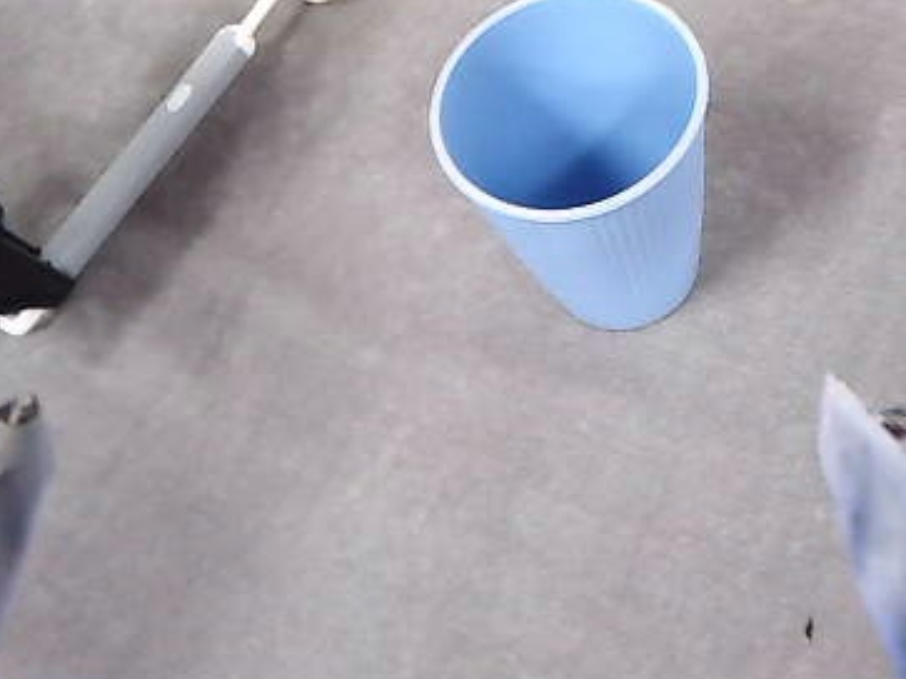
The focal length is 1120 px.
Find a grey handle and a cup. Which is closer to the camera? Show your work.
Grey handle: pixel (230, 51), depth ~ 50.2 cm
Cup: pixel (572, 96), depth ~ 38.7 cm
Depths: 38.7 < 50.2
Closer to the camera: cup
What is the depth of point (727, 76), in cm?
44.6
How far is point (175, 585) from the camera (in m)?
0.406
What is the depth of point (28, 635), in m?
0.413
